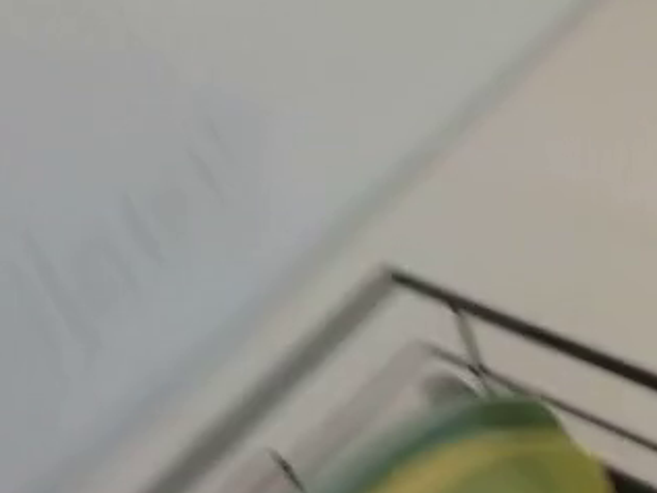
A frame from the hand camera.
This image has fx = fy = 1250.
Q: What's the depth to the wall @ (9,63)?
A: 54.7 centimeters
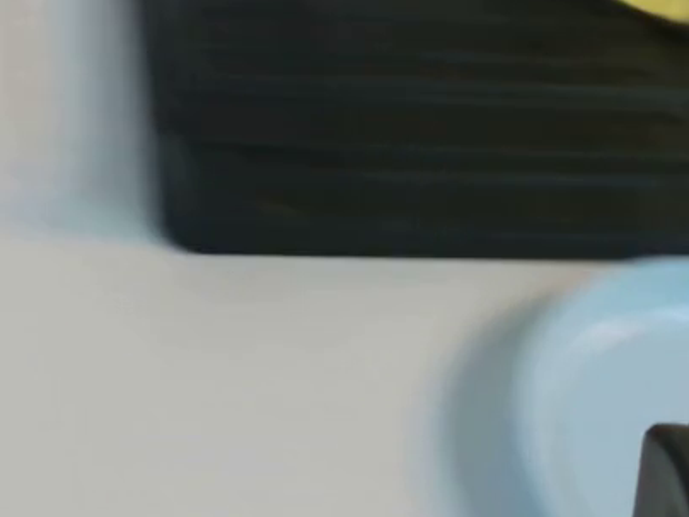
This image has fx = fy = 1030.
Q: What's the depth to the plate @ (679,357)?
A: 38.7 centimeters
